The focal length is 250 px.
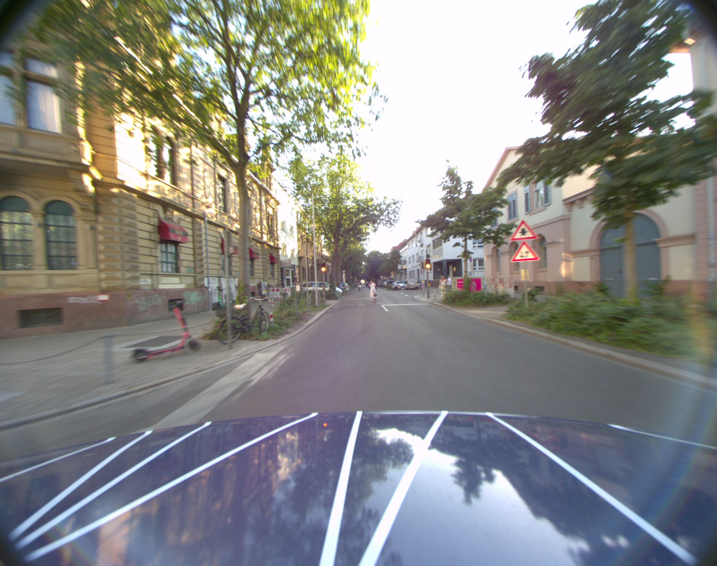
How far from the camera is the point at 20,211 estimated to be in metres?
7.66

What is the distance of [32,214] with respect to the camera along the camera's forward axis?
7689 mm

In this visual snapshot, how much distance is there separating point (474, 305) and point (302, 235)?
28861 millimetres

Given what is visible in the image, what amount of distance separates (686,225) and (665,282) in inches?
86.2

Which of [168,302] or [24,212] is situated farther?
[168,302]

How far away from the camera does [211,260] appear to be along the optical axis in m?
14.1

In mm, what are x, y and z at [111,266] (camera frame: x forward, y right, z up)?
(8692, -8569, 683)

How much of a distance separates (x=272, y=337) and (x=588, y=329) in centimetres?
804

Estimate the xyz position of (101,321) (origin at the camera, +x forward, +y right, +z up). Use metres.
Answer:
(8.47, -8.71, -1.19)

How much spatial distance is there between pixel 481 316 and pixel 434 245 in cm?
3031

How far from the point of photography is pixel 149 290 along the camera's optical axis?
10074 millimetres

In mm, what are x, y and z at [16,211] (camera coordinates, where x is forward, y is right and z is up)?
(7626, -10412, 2244)

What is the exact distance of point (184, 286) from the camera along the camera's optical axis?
12062 millimetres

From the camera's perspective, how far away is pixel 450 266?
39307 millimetres

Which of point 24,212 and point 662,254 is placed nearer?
point 24,212

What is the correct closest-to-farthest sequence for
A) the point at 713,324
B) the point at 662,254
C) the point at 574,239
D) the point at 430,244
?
the point at 713,324
the point at 662,254
the point at 574,239
the point at 430,244

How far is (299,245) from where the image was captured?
1374 inches

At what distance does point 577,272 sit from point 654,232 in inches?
148

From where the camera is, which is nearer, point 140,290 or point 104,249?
point 104,249

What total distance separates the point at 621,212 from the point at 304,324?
10.4 m

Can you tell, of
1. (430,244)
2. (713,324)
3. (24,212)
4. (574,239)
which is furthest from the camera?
(430,244)

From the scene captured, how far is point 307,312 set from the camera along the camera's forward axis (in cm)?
1302

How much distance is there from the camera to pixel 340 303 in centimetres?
2082
